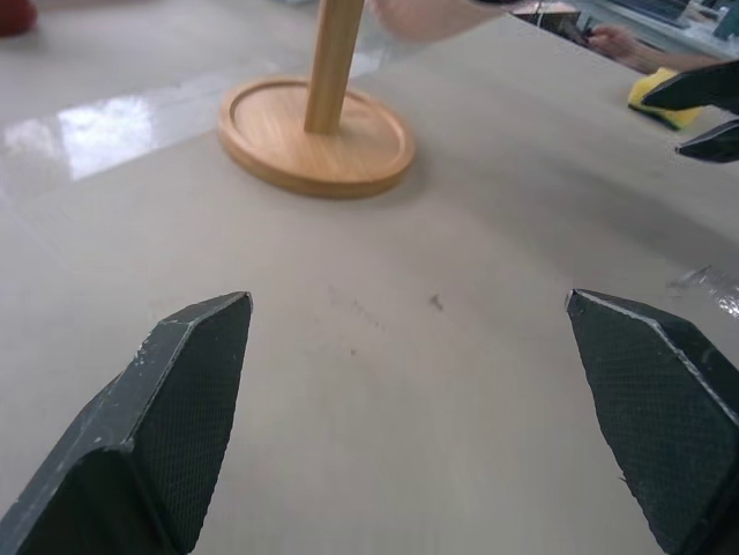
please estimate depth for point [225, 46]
~35.3 centimetres
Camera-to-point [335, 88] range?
~25.4 centimetres
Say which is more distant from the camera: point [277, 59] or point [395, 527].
Point [277, 59]
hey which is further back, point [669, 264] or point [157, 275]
Point [669, 264]
